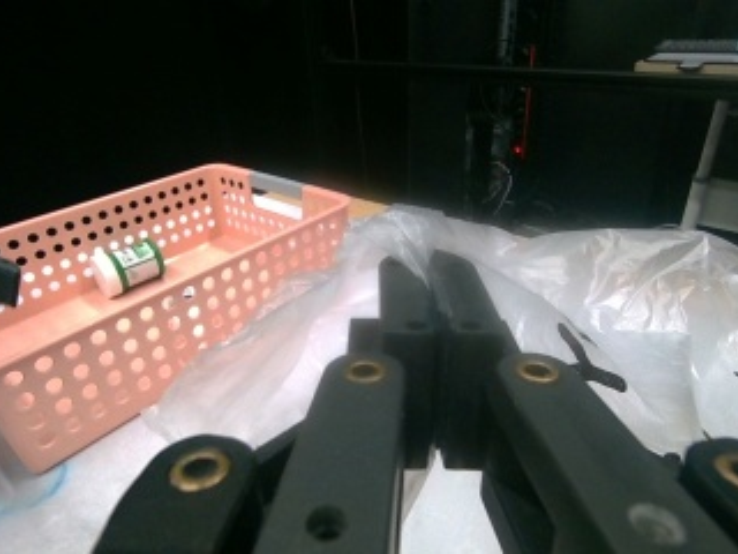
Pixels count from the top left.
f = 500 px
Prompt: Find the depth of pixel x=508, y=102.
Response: 202 cm

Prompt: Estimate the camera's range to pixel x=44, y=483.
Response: 29 cm

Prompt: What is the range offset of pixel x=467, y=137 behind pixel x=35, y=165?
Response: 86 cm

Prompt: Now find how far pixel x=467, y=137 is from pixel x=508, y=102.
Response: 31 cm

